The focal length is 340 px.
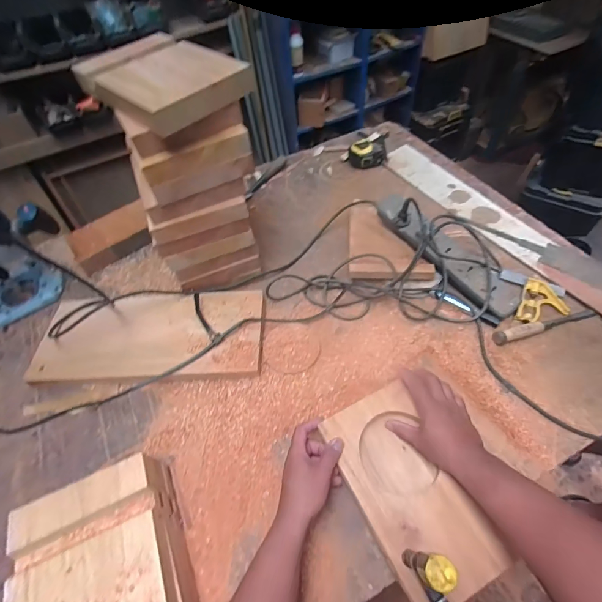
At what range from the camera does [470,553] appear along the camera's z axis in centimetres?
41.0

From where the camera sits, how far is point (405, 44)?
1.81 metres

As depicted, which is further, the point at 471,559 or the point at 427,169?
the point at 427,169

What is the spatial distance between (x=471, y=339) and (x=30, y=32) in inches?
69.77

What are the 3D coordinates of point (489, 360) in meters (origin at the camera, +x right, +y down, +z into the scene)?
(0.339, 0.106, 0.615)

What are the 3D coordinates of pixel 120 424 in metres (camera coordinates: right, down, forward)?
(-0.318, 0.217, 0.602)

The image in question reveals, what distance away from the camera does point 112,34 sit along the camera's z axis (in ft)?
4.27

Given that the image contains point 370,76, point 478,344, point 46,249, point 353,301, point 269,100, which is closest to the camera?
point 478,344

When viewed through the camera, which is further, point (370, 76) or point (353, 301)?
point (370, 76)

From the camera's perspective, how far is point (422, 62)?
1878 millimetres

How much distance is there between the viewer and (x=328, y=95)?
73.95 inches

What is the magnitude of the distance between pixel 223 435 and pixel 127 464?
0.509ft

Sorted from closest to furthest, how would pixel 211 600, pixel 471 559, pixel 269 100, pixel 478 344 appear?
pixel 471 559 < pixel 211 600 < pixel 478 344 < pixel 269 100

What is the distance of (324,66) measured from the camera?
1652 millimetres

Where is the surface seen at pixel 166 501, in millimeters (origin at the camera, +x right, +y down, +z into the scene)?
(-189, 283, 483)

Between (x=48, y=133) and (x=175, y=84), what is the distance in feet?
4.37

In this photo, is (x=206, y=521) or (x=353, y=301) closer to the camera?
(x=206, y=521)

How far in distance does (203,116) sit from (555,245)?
0.77 metres

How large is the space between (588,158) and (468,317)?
4.862ft

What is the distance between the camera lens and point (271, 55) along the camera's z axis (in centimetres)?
158.1

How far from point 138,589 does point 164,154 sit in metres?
0.55

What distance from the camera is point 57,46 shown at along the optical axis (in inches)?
51.80

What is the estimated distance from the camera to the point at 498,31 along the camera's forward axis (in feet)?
6.62
